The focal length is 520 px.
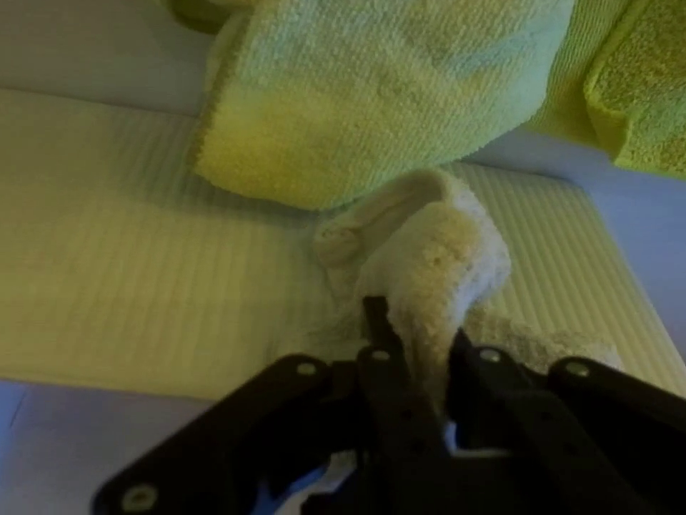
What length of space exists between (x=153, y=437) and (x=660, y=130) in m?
0.408

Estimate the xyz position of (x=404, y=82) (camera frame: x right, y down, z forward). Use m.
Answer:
(0.021, -0.059, 0.180)

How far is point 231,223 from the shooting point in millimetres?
220

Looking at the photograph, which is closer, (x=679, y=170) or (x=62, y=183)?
(x=62, y=183)

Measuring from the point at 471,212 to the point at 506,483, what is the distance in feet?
0.290

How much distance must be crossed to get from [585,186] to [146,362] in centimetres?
25.8

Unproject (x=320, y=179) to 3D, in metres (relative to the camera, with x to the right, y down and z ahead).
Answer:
(-0.009, -0.030, 0.201)

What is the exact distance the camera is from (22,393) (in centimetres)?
41.9

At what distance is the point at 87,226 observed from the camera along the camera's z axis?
0.659 feet

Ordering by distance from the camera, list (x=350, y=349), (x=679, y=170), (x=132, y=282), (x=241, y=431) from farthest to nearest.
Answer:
(x=679, y=170) → (x=132, y=282) → (x=350, y=349) → (x=241, y=431)

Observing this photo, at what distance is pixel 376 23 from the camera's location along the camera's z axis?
6.74 inches

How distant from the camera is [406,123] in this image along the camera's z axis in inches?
7.34

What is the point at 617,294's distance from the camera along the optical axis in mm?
247

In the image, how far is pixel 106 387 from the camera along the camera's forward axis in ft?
0.515

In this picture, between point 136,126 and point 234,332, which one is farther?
point 136,126

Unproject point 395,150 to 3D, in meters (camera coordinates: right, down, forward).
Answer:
(0.019, -0.039, 0.192)

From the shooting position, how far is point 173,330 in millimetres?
177

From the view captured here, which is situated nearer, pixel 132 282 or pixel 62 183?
pixel 132 282

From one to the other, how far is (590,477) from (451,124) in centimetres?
13.4

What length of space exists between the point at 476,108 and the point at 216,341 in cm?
12.2

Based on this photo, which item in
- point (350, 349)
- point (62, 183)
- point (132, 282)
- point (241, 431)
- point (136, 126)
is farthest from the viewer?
point (136, 126)

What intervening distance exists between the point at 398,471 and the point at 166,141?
212 mm

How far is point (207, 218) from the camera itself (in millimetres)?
219
